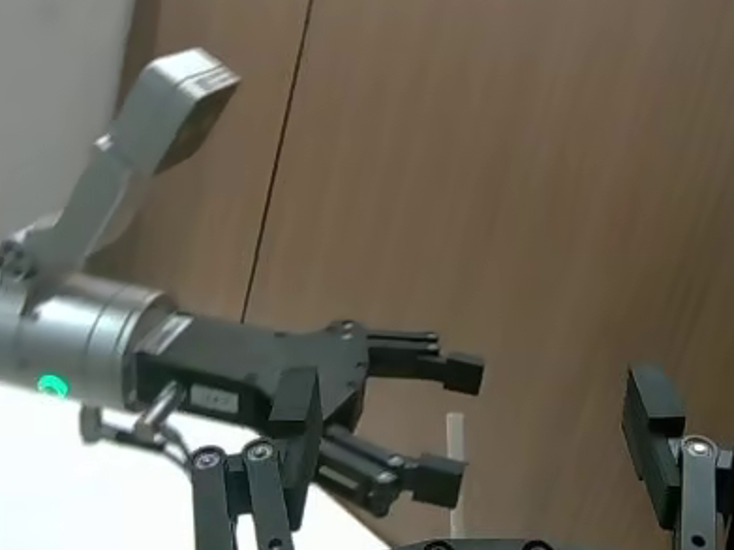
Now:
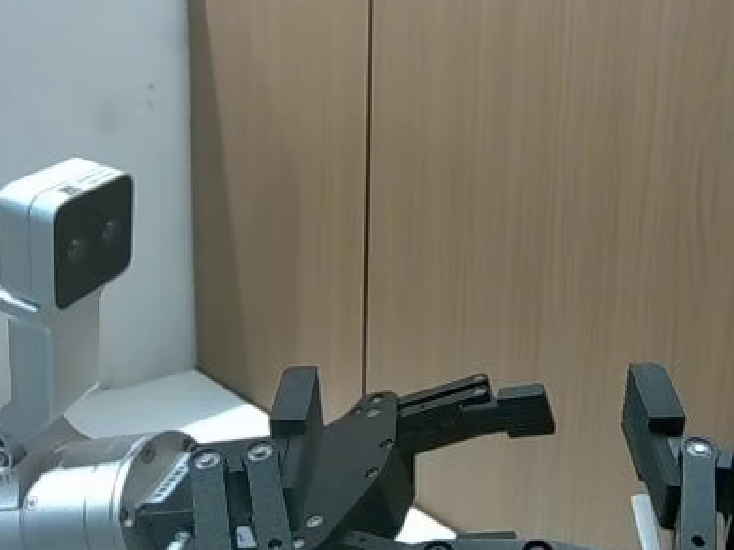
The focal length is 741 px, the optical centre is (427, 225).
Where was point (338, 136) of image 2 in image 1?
[268, 73]
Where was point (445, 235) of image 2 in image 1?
[348, 183]
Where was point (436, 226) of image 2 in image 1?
[341, 173]
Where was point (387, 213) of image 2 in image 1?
[299, 154]
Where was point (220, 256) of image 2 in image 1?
hidden
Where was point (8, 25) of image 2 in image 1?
out of view
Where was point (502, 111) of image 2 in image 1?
[421, 72]
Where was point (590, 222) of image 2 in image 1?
[480, 187]
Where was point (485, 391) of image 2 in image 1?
moved
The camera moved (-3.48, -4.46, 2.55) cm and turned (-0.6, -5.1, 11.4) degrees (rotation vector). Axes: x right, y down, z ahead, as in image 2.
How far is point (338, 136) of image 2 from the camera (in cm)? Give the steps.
In image 1: (268, 73)
Lens distortion: small
With the camera's turn undone = (268, 73) rotated by (0.6, 5.1, -11.4) degrees = (308, 95)
Parallax in y = 95 - 136 = -41 px
Pixels from centre = 95 - 225 = -130 px
Depth = (focal length × move down - pixels from centre × move ahead) / parallax = (741 × (-4.46) - (-130) × 2.55) / (-41) = (-3304.86 - (-331.5)) / (-41) = -2973.36 / (-41) = 72.5 cm
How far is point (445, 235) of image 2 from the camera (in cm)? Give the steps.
In image 1: (348, 183)
Lens distortion: small
With the camera's turn undone = (348, 183) rotated by (0.6, 5.1, -11.4) degrees = (406, 185)
Parallax in y = 185 - 235 = -50 px
Pixels from centre = 185 - 225 = -40 px
Depth = (focal length × move down - pixels from centre × move ahead) / parallax = (741 × (-4.46) - (-40) × 2.55) / (-50) = (-3304.86 - (-102)) / (-50) = -3202.86 / (-50) = 64.1 cm
